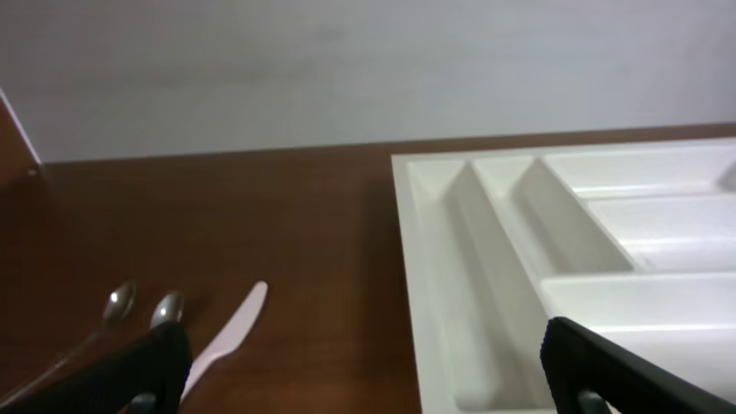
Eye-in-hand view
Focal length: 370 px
Prompt: Does a rightward nudge carry the thin metal utensil @ (x=121, y=298) away from the centre or toward the centre of the image?
Response: Toward the centre

Prompt: Turning the camera which way, left or right, would fail to move the pink knife @ (x=225, y=343) toward the centre of the frame?
Response: Right

Prompt: If air were blown at the thin metal utensil @ (x=121, y=298) from the photo's middle outward, which way would the thin metal utensil @ (x=121, y=298) be pushed, left or right?
Response: Left

Prompt: Would telling the robot to swing its gripper rightward in the camera frame send it away from it or toward it, with respect to the pink knife @ (x=225, y=343)?
Response: Away from it

